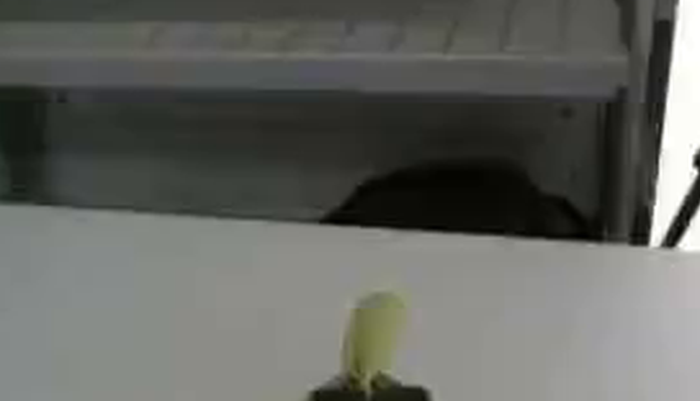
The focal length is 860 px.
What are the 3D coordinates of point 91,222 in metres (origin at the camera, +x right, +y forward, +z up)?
(-0.131, 0.431, -0.011)

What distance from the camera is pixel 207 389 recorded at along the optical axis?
0.304 metres

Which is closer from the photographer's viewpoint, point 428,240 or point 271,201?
point 428,240

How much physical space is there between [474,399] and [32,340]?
17.7 centimetres

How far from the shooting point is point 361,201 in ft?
3.509

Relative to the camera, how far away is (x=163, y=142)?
53.27 inches

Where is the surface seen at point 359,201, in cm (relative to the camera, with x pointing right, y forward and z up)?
(1.1, 107.3, -0.2)

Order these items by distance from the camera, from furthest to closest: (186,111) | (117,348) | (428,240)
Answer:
(186,111), (428,240), (117,348)

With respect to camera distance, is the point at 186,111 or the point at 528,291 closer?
the point at 528,291

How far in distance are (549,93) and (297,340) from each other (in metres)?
0.575

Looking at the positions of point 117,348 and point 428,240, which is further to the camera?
point 428,240

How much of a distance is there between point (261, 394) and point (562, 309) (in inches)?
4.84

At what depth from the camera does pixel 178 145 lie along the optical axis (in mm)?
1348

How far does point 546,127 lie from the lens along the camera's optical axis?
1.197m

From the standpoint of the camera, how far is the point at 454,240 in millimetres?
391

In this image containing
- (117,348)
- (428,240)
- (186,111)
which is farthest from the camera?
(186,111)

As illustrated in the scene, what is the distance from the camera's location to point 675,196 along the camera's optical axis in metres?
1.281

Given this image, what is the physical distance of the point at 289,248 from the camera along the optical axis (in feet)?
1.296

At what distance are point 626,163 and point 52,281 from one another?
0.530m

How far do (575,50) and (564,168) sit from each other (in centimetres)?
38.4

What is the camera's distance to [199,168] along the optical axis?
1358 millimetres

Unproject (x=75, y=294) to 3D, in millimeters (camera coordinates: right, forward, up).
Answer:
(-119, 368, -41)

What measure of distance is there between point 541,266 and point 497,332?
5.5cm
